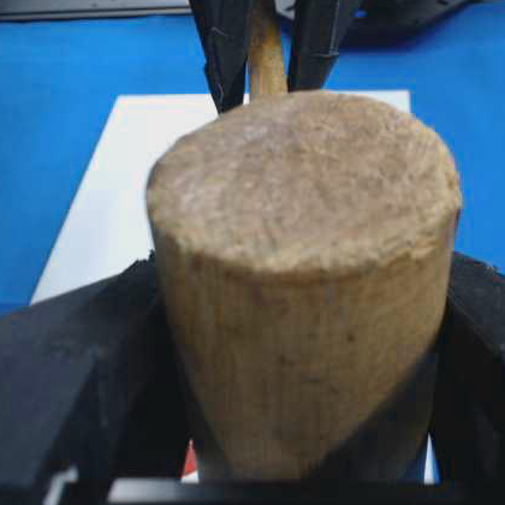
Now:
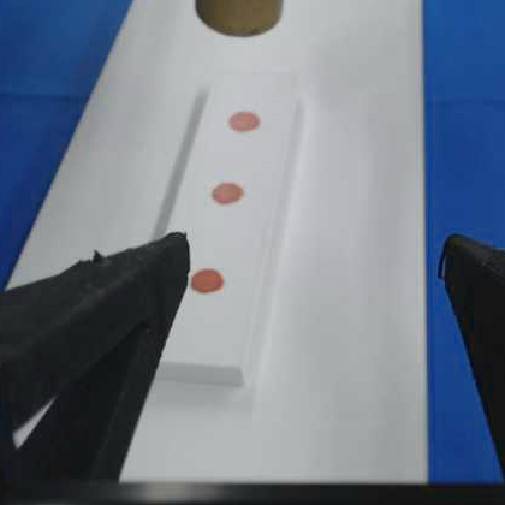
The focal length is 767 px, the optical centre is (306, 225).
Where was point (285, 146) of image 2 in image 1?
hidden
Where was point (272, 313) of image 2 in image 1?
out of view
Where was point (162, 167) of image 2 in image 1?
hidden
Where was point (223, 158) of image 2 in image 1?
hidden
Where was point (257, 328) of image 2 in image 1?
out of view
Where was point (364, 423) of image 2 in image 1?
out of view
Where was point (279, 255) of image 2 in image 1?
out of view
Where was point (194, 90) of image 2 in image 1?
hidden
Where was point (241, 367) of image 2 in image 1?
out of view
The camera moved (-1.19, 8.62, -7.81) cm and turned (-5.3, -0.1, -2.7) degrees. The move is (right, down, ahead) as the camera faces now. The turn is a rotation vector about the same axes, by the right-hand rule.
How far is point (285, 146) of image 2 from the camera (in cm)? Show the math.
In image 1: hidden, so can't triangulate
Depth by eye ≈ 46.3 cm
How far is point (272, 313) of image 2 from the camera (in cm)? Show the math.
In image 1: out of view, so can't triangulate
Depth by eye ≈ 40.2 cm
